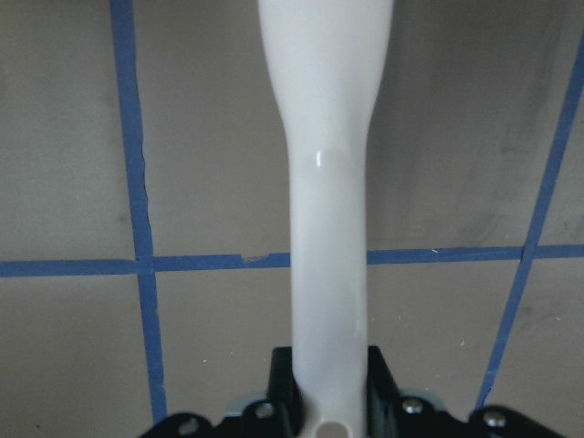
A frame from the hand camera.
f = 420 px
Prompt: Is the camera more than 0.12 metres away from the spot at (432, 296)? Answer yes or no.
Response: Yes.

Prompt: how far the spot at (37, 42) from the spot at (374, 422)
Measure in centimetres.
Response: Around 21.1 centimetres.

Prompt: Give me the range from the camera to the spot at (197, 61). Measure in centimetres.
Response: Around 20.5 centimetres.

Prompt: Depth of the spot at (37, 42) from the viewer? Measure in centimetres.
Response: Around 19.2 centimetres.

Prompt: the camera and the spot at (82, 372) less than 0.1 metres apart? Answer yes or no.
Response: No.

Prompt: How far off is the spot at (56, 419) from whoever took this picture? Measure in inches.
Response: Around 11.0 inches.

